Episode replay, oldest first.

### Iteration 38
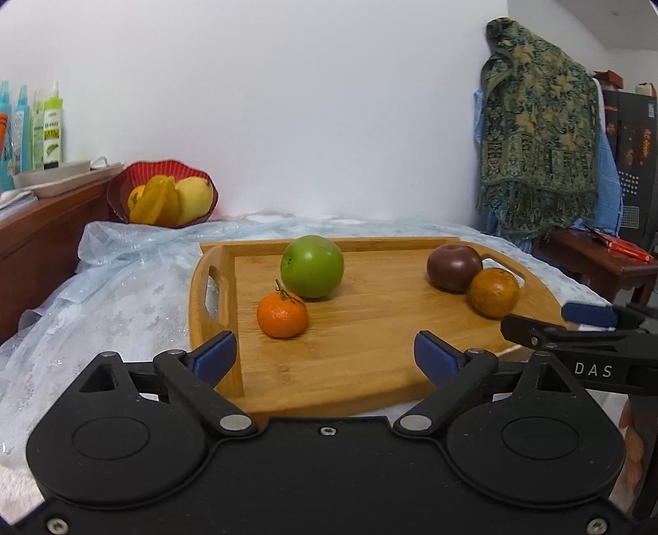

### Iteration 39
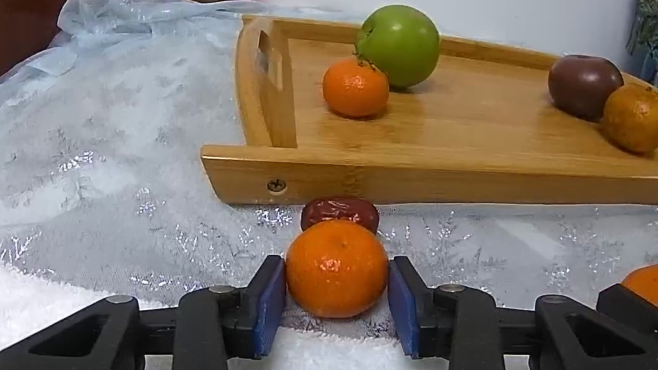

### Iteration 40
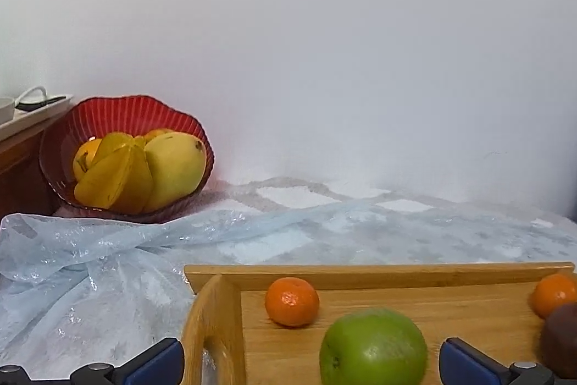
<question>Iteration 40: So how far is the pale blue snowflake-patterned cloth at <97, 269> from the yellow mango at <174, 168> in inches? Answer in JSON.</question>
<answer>{"value_in": 6.0}</answer>
